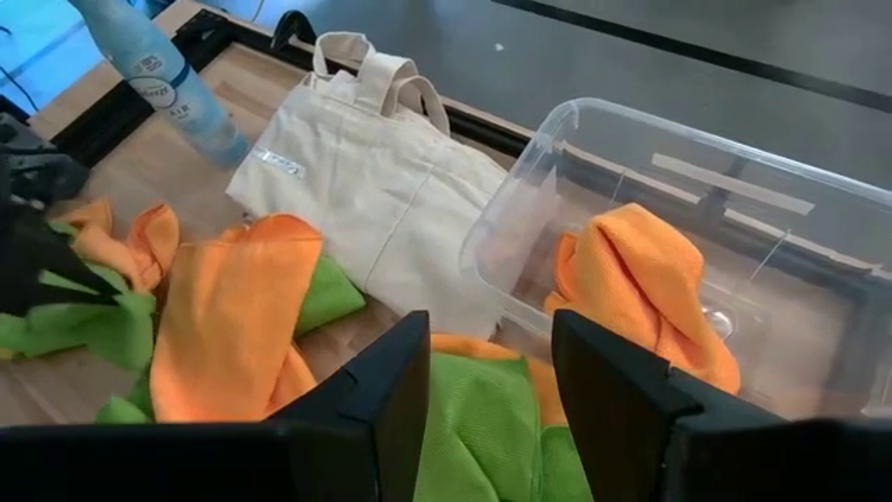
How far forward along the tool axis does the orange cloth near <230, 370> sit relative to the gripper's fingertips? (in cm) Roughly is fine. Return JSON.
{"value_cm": 24}
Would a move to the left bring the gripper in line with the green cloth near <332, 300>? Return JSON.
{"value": true}
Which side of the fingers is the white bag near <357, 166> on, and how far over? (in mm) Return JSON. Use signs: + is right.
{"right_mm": -116}
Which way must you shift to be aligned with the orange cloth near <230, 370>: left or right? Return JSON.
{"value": "left"}
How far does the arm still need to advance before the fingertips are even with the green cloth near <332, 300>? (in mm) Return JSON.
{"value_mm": 289}
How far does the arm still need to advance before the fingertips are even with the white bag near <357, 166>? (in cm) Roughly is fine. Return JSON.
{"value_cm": 39}
